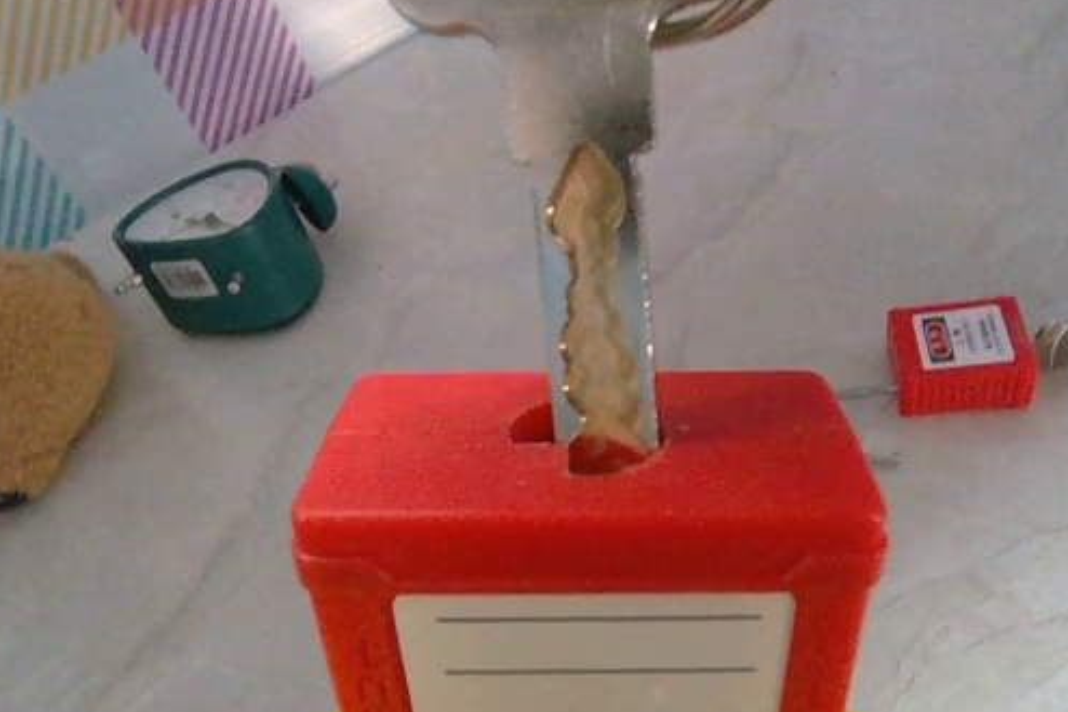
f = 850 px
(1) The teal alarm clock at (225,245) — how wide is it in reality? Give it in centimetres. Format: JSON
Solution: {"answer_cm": 10.2}
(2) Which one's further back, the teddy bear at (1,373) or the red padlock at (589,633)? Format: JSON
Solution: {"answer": "teddy bear"}
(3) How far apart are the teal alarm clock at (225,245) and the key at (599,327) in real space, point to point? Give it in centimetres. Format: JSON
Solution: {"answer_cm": 37.8}
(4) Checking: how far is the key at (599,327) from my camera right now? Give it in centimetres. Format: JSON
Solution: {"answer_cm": 5.8}
